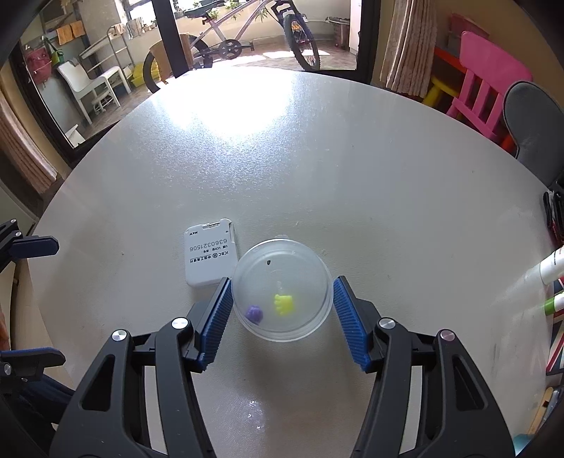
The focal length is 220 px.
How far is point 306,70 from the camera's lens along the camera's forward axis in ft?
3.635

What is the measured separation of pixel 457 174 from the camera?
17.4cm

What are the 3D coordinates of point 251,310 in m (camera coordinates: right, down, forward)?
(-0.016, 0.042, 0.106)

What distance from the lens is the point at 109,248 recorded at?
0.160m

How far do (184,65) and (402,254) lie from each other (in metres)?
1.278

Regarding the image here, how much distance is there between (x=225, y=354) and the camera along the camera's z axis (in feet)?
0.379

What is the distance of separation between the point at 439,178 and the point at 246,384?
24.0cm

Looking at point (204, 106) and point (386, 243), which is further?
point (204, 106)

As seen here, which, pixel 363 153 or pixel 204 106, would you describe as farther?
pixel 204 106

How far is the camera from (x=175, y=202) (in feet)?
0.585

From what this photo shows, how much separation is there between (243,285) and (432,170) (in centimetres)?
20.7

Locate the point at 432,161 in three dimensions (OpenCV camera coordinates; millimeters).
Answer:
(162, -73, 184)

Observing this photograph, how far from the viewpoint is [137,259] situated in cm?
15.3

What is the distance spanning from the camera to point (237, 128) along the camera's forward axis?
22.6 cm

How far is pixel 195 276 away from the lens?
13.5 centimetres

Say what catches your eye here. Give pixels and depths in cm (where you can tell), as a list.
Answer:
- clear plastic cup (282, 291)
- table (317, 159): 19.0 cm

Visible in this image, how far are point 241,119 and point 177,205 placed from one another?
0.134m

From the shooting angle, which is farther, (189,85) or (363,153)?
(189,85)
